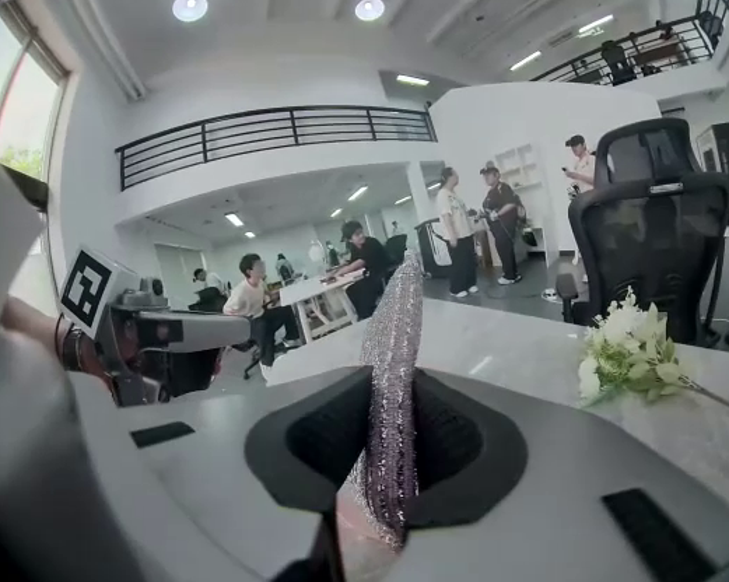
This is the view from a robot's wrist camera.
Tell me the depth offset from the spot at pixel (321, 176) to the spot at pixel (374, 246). Roughly -1.10 m.
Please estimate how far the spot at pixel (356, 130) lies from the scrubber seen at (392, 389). Roughly 4.58 m.
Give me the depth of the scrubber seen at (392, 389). Roughly 0.09 m.
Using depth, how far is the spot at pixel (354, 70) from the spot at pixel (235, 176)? Roughly 3.39 m.
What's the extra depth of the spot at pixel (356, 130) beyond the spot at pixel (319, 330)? Roughly 1.53 m.
